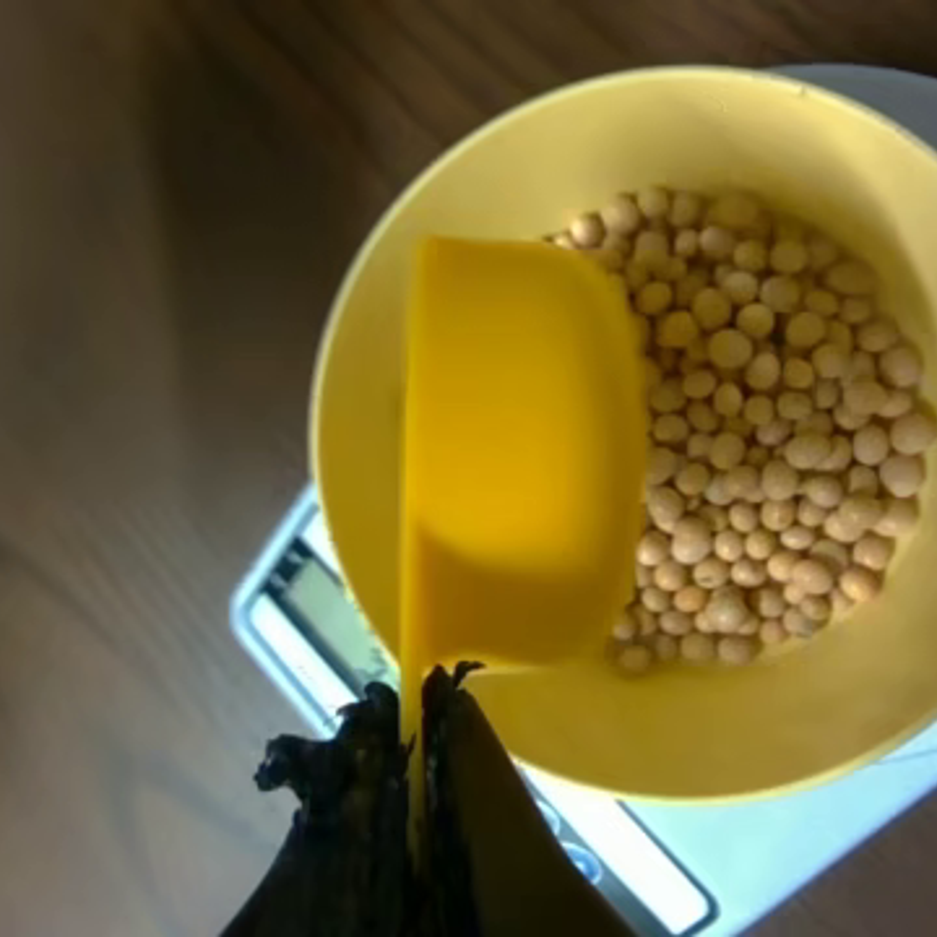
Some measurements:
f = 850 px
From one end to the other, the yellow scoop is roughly 2.1 inches.
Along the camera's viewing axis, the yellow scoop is 4.0 inches out.
